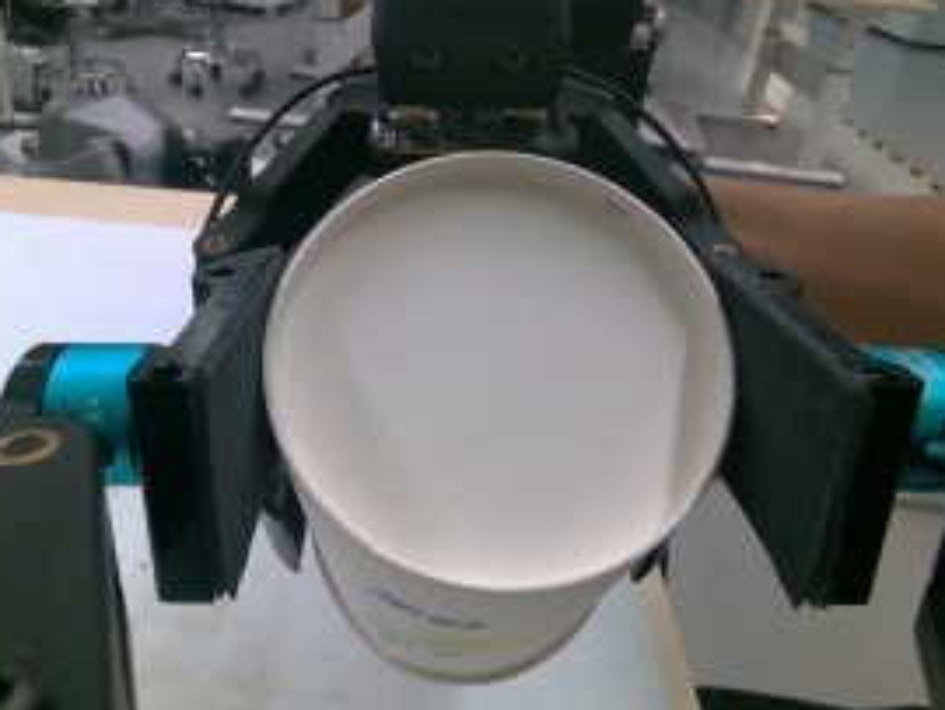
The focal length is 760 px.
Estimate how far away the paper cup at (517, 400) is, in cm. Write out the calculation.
Real size ≈ 4.8 cm
Endpoints: (295, 477), (725, 329)
Apparent size = √((725 - 295)² + (477 - 329)²) = 455 px
Distance = focal length × real size / apparent size = 760 × 4.8 / 455 = 8.0 cm
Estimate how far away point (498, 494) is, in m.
0.07
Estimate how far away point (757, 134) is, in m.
3.34
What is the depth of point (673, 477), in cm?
7.5
